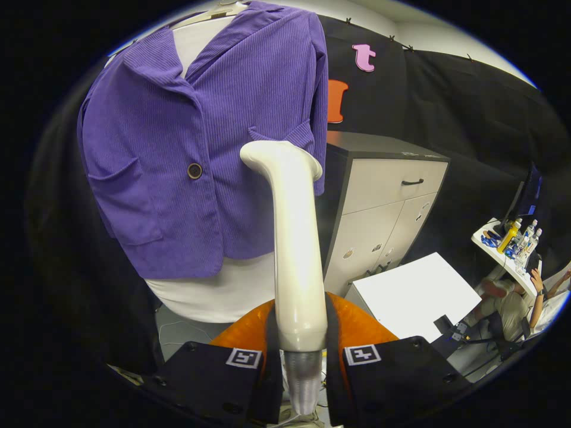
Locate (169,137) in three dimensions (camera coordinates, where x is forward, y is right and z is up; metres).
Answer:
(0.224, -0.171, 0.128)

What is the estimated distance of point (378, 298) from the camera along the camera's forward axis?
603 millimetres

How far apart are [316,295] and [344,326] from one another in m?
0.029

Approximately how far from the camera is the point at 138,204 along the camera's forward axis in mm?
250

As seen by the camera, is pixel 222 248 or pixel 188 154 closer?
pixel 188 154

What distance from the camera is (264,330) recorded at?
90mm

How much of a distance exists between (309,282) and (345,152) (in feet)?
1.100

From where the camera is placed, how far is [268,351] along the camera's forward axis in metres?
0.070

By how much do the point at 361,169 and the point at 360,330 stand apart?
1.264 feet

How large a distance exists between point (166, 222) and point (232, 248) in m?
0.128

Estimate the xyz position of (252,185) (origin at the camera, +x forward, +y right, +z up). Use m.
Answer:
(0.303, -0.053, 0.052)

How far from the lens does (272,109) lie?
0.256 metres

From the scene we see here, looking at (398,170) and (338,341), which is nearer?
(338,341)

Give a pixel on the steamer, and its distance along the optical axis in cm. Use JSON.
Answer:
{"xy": [292, 238], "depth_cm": 12.9}

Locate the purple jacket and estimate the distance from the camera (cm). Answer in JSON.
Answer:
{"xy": [198, 148], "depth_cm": 24.3}

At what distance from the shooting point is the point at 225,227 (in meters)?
0.311

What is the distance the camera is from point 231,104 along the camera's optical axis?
8.98 inches

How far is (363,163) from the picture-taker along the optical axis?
0.385 metres

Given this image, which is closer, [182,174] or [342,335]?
[342,335]
